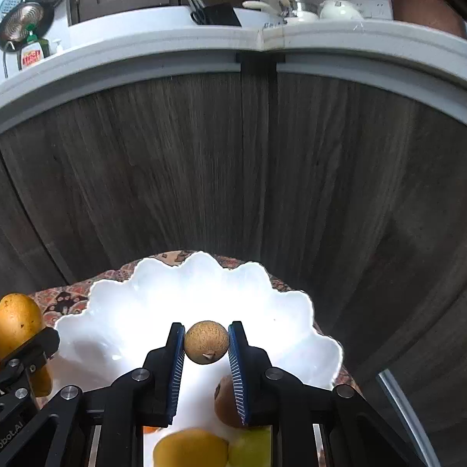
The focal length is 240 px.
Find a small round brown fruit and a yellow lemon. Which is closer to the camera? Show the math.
Small round brown fruit: pixel (206, 341), depth: about 10.7 cm
Yellow lemon: pixel (190, 455), depth: about 13.7 cm
Comparison: 10.7 < 13.7
Closer to the camera: small round brown fruit
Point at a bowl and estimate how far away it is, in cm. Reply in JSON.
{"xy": [133, 309], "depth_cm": 26.3}
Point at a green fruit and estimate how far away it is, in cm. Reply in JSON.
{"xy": [250, 452], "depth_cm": 13.6}
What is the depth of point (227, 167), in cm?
40.3
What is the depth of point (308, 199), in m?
0.332
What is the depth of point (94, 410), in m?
0.061
